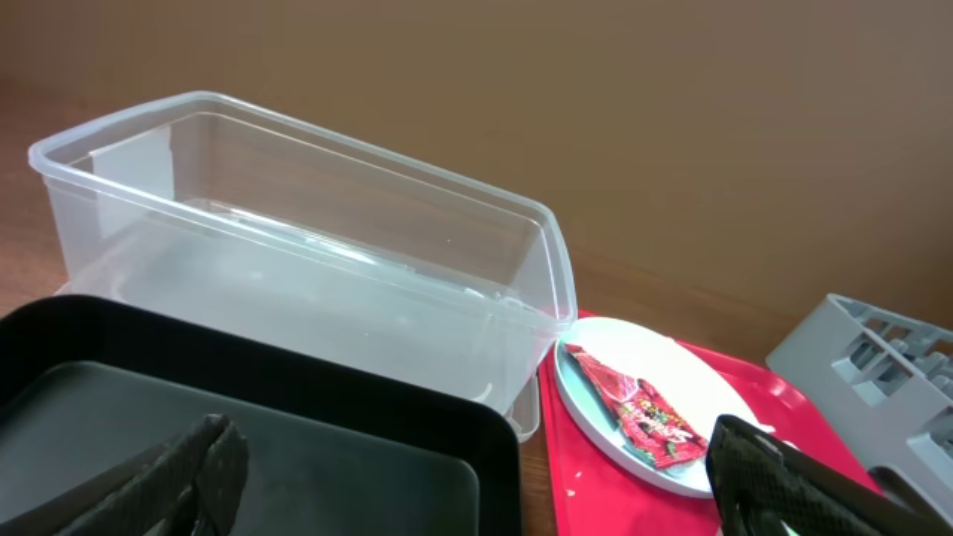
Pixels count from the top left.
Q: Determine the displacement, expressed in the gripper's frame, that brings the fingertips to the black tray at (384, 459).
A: Left 0.054 meters, down 0.151 meters and forward 0.133 meters
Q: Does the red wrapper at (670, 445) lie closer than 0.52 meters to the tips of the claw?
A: Yep
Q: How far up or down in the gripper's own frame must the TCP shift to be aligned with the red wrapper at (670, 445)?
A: Down 0.182 meters
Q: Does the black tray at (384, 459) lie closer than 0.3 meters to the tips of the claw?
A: Yep
